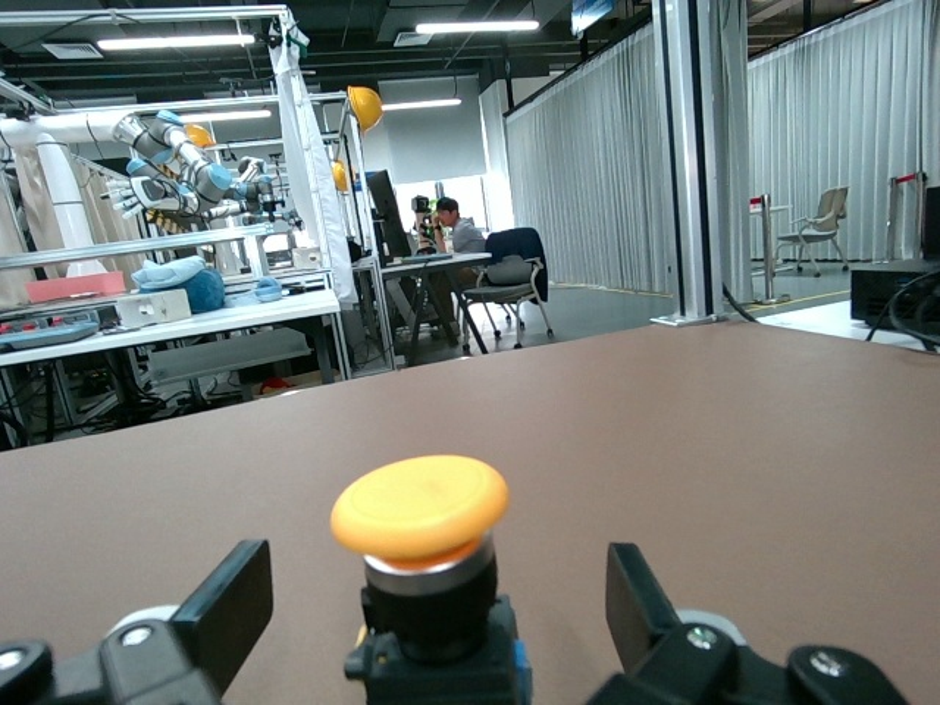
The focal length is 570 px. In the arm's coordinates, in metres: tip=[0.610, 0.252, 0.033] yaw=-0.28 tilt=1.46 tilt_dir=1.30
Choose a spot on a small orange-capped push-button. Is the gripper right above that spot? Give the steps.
Small orange-capped push-button: at (423, 552)
Where the gripper would land: (454, 677)
Gap right in the picture ≈ 0.006 m (measured parallel to the ground, though from here the point appears left of the landing spot)
Gap up in the picture ≈ -0.057 m (measured parallel to the ground, though from here the point appears above the landing spot)
Picture right, in the arm's axes = (cos(yaw), sin(yaw)) = (cos(-0.28), sin(-0.28)) = (0.961, -0.276)
Picture up, in the arm's axes = (-sin(yaw), cos(yaw)) = (0.276, 0.961)
Move = gap right × picture right + gap up × picture up = 0.006 × (0.961, -0.276) + (-0.057) × (0.276, 0.961) = (-0.010, -0.056) m
New position = tip + move = (0.610, 0.252) + (-0.010, -0.056) = (0.600, 0.196) m
Distance to move = √((-0.010)² + (-0.056)²) = 0.057 m
Lined up (within 0.02 m)? 0.057 ≥ 0.02, so no
